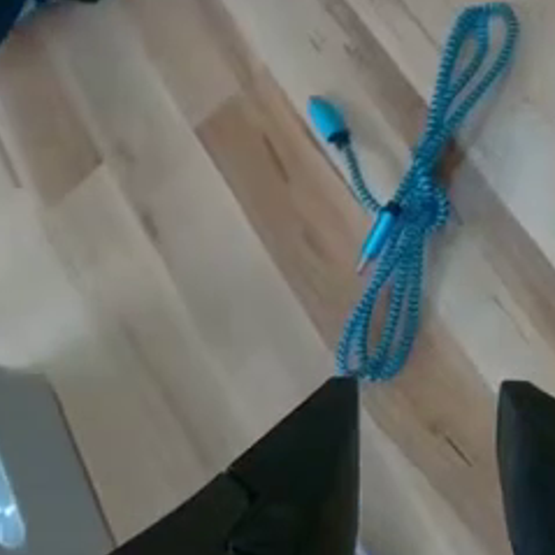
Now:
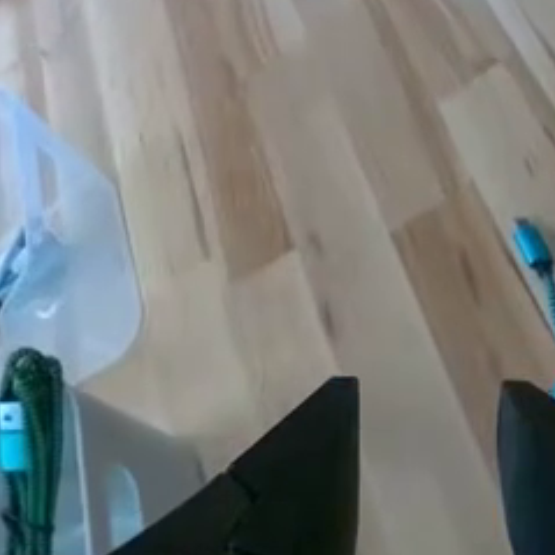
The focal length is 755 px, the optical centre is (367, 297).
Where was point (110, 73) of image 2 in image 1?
out of view
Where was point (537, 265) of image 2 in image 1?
[335, 138]
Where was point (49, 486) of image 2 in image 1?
out of view
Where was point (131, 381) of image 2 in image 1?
out of view
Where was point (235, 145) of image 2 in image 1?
[23, 66]
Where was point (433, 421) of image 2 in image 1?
[264, 302]
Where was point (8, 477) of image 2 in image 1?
out of view
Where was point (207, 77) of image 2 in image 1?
out of view
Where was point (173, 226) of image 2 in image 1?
out of view
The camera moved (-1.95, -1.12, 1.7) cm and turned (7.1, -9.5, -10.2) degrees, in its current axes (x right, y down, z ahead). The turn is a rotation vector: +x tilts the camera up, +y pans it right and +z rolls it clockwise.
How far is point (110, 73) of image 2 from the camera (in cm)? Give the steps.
Same point in image 1: out of view, so can't triangulate
Depth ≈ 47.4 cm
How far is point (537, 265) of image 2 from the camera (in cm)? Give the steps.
Same point in image 1: (335, 138)
Lens distortion: small
Without the rotation = (335, 138) rotated by (-7.1, 9.5, 10.2) degrees = (480, 240)
Disparity in x = 480 - 537 = -57 px
Pixels from centre = 480 - 367 = 113 px
Depth = (focal length × move right - pixels from centre × move ahead) / disparity = (755 × (-1.95) - 113 × 1.7) / (-57) = (-1472.25 - 192.1) / (-57) = -1664.35 / (-57) = 29.2 cm
